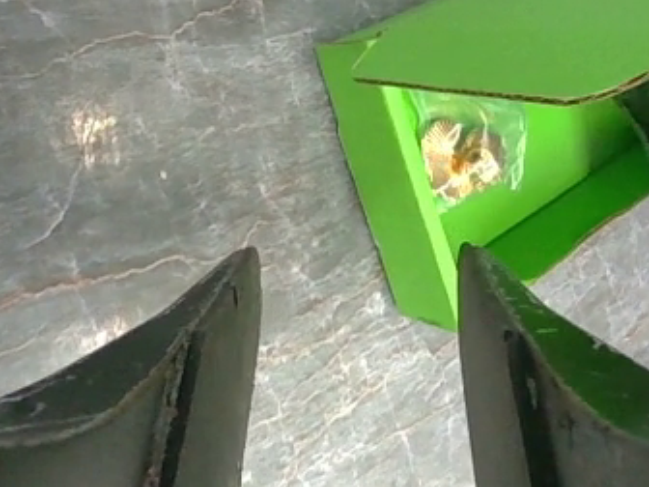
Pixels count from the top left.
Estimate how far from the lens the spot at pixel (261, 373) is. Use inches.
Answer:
I'd estimate 7.7 in.
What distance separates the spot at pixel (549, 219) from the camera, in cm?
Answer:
It's roughly 23.5 cm from the lens.
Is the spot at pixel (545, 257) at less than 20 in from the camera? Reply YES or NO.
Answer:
YES
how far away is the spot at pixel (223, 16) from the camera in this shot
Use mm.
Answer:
172 mm, roughly.
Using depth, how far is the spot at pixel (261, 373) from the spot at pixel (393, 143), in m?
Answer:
roughly 0.067 m
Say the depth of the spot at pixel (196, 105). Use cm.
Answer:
I'd say 17.3 cm.
